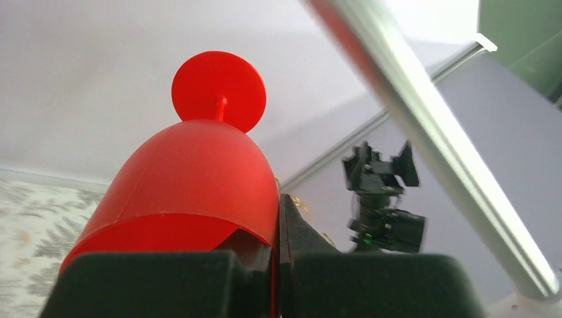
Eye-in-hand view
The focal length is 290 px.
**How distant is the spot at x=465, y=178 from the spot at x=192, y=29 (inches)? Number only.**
17.2

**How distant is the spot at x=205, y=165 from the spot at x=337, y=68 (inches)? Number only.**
25.6

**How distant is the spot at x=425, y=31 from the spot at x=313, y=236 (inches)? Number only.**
31.6

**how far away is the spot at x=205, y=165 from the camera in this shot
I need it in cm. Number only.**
9.5

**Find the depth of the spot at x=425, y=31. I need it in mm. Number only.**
717

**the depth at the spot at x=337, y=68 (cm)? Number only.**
68.5

